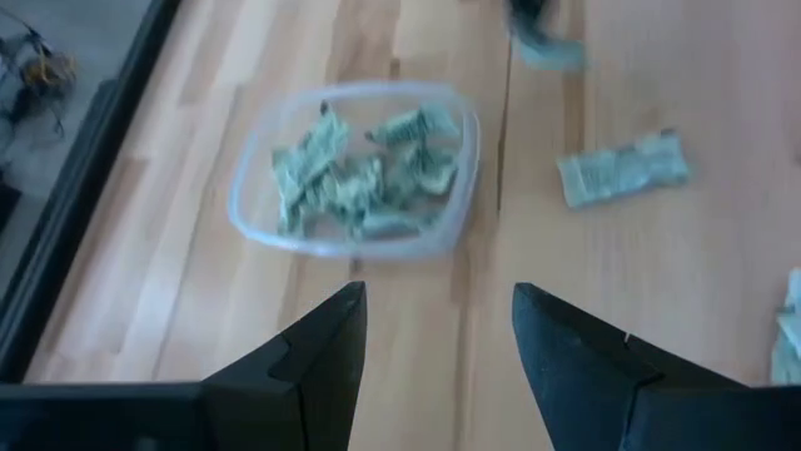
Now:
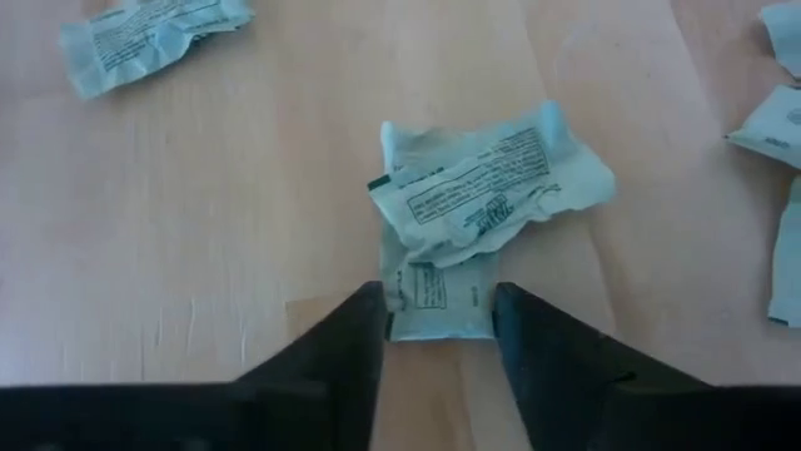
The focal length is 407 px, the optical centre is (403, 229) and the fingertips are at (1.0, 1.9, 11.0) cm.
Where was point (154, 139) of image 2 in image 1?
[608, 237]
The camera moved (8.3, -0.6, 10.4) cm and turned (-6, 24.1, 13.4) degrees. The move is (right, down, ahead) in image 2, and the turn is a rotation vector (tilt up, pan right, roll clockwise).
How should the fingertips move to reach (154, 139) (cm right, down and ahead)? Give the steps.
Match in image 1: (608, 237)
Lens distortion: small
Corrected for the turn = (608, 237) rotated by (6, -24.1, -13.4) degrees = (416, 171)
Disparity in x = 416 - 154 = 262 px
Pixels from centre = 416 - 403 = 13 px
Depth = (focal length * move right - pixels from centre * move ahead) / disparity = (407 * 8.3 - 13 * 10.4) / 262 = (3378.1 - 135.2) / 262 = 3242.9 / 262 = 12.4 cm
Right of the camera = (x - centre x) * depth / focal length = (154 - 403) * 12.4 / 407 = -7.6 cm
Down from the camera = (y - centre y) * depth / focal length = (139 - 229) * 12.4 / 407 = -2.7 cm
Offset = (right, down, depth) - fingertips = (-7.6, -2.7, 12.4) - (1.0, 1.9, 11.0) = (-8.6, -4.6, 1.4) cm
Would the fingertips close on that exact spot? no
